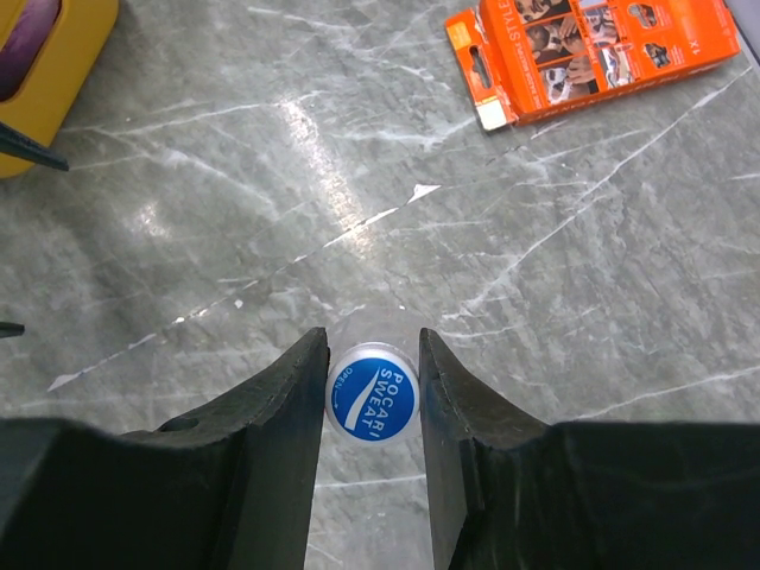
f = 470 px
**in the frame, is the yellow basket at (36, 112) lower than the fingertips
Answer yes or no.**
No

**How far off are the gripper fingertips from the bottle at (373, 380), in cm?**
2 cm

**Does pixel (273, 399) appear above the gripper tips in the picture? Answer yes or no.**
No

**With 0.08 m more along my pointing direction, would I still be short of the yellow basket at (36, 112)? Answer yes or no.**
Yes

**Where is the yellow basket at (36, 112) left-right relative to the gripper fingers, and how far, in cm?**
Left: 23 cm

